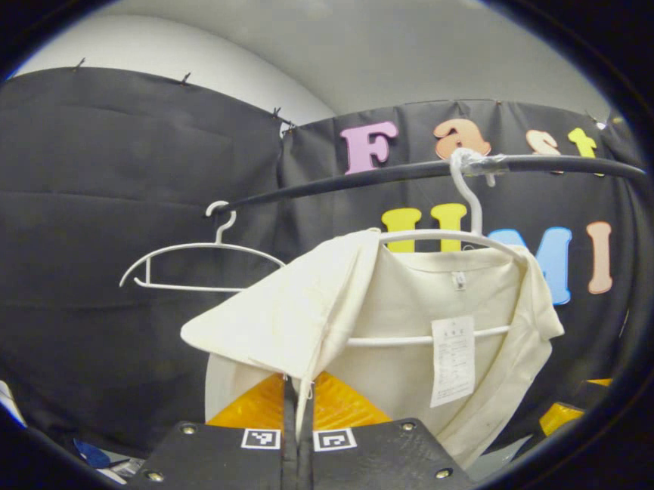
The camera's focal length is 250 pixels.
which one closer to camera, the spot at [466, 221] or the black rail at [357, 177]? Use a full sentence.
When the spot at [466, 221] and the black rail at [357, 177] are compared by distance to the camera, the closer is the black rail at [357, 177].
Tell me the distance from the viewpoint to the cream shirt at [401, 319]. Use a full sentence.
In this image, the depth of the cream shirt at [401, 319] is roughly 0.192 meters.
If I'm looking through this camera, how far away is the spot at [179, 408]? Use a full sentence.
In this image, the depth of the spot at [179, 408] is roughly 0.562 meters.
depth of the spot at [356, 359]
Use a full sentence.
From where the picture was taken, the spot at [356, 359] is about 0.173 meters away.
